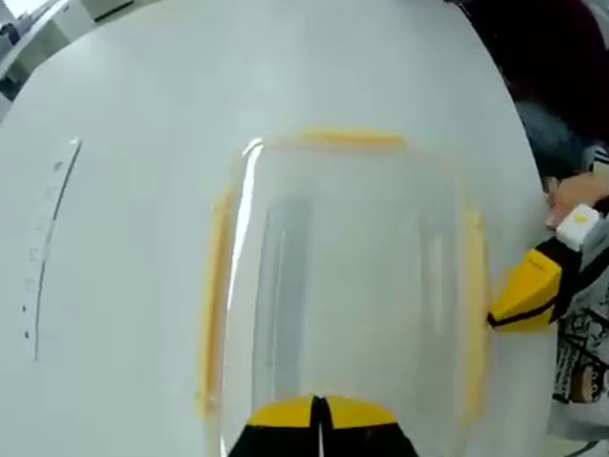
(1) What is the depth value of the spot at x=174, y=208?
a: 0.14 meters b: 0.43 meters c: 0.24 meters d: 0.75 meters
Solution: c
(2) Which object, the spot at x=84, y=203 or the spot at x=326, y=252, has more distance to the camera?
a: the spot at x=84, y=203 b: the spot at x=326, y=252
Solution: a
(3) Estimate the extra distance from the camera to the spot at x=496, y=92 compared with the spot at x=214, y=307.
a: 0.11 meters b: 0.39 meters c: 0.21 meters d: 0.06 meters
Solution: d
(4) Check: the spot at x=438, y=260 nearer than 0.1 meters to camera?
a: No b: Yes
Solution: a
